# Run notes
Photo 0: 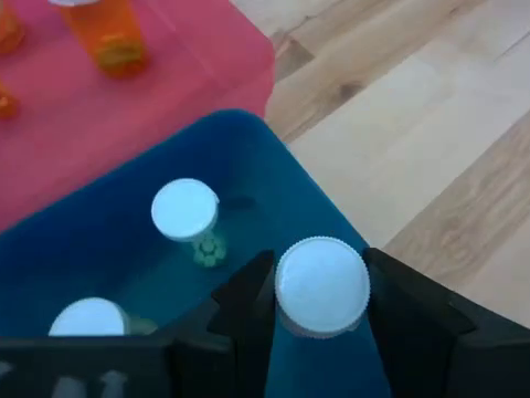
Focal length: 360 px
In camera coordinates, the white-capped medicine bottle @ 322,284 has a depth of 90 millimeters.
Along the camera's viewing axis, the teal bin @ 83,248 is 179 millimeters out.
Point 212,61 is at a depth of 263 millimeters.
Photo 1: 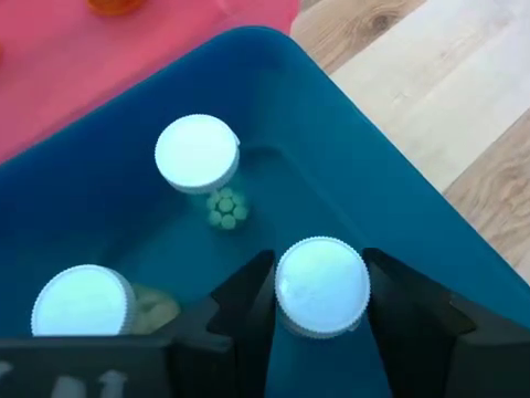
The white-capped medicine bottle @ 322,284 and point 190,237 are 98 millimeters apart.
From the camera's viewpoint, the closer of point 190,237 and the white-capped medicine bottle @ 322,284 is the white-capped medicine bottle @ 322,284.
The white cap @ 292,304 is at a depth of 87 millimeters.
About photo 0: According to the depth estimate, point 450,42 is 268 millimeters from the camera.
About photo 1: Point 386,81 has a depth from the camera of 196 millimeters.
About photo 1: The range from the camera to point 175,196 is 180 millimeters.
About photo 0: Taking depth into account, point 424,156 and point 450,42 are 108 millimeters apart.
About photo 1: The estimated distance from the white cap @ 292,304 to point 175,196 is 110 millimeters.
